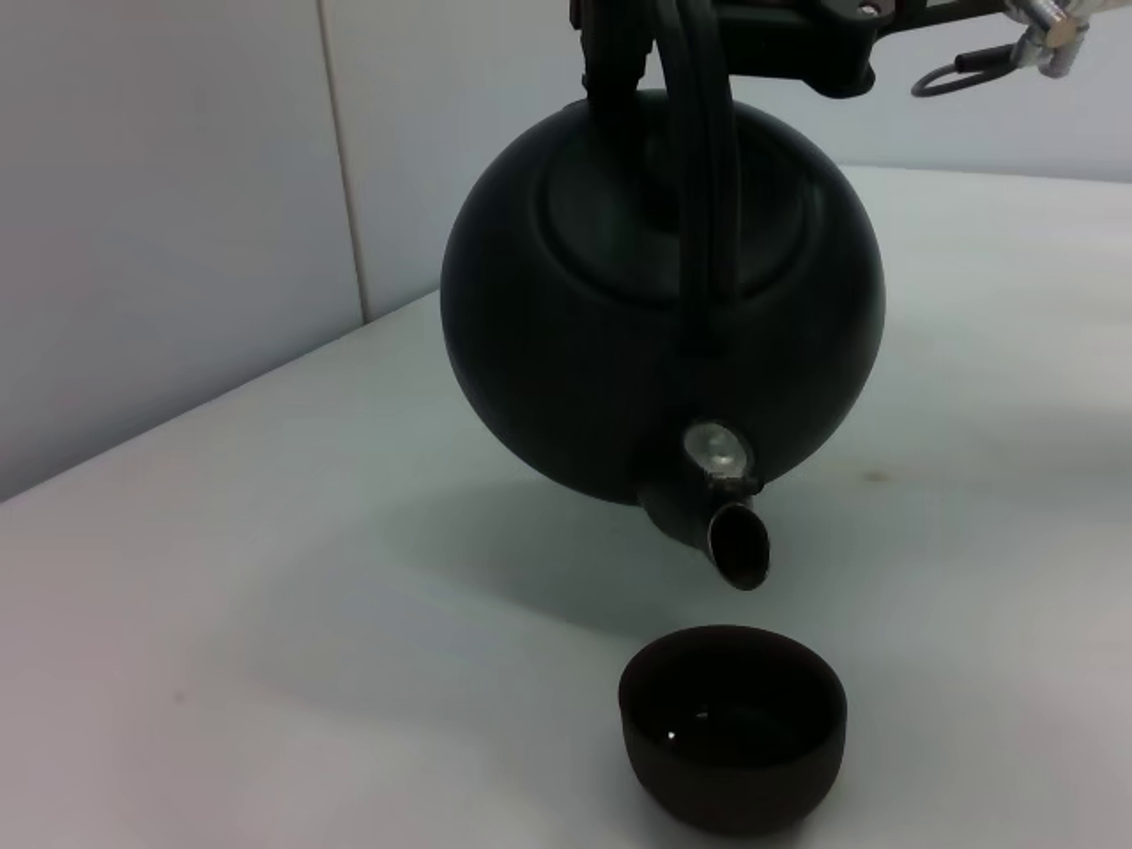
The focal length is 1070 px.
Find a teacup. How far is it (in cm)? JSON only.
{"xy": [729, 726], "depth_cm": 26.6}
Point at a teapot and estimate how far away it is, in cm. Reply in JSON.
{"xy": [664, 338], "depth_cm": 25.3}
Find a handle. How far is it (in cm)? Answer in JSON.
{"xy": [699, 160], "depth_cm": 23.0}
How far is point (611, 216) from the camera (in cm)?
26.0
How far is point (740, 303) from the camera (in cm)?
25.0
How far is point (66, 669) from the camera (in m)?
0.316
